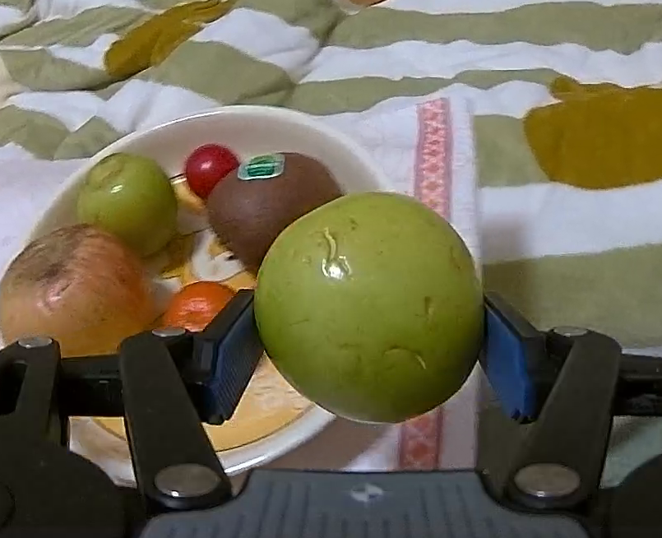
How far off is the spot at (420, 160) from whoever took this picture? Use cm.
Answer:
about 32.7 centimeters
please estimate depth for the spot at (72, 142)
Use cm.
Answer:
about 61.5 centimeters
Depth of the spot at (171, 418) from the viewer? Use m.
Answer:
about 0.078 meters
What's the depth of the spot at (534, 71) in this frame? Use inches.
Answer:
about 22.8 inches
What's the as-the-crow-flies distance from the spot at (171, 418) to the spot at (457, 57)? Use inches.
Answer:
about 25.3 inches
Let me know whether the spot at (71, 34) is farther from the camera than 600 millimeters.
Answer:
yes
